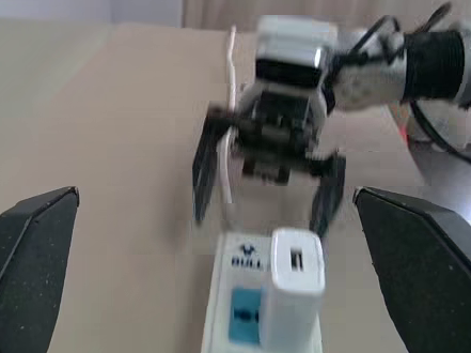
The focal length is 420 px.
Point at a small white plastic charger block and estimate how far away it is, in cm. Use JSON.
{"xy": [295, 286], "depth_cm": 18.0}
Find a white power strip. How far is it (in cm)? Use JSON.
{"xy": [242, 257], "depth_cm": 24.9}
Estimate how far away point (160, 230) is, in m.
0.319
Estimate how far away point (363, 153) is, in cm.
41.1
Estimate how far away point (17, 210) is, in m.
0.081
